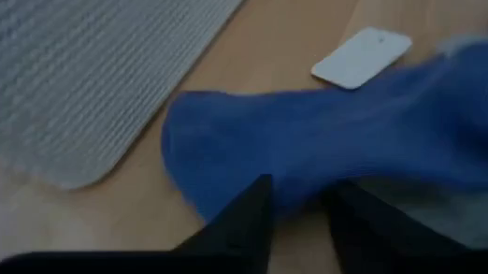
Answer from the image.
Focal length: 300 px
What move in the plane perpendicular to the gripper's axis makes the tool tip face the small blue fabric sock head-on? Answer in a sentence.

Pointing the fingers straight at the small blue fabric sock calls for a shift of 5.1 cm right and 2.6 cm up.

Tell me the distance from the viewpoint to the small blue fabric sock. Answer in a sentence.

The distance from the camera to the small blue fabric sock is 10.1 cm.

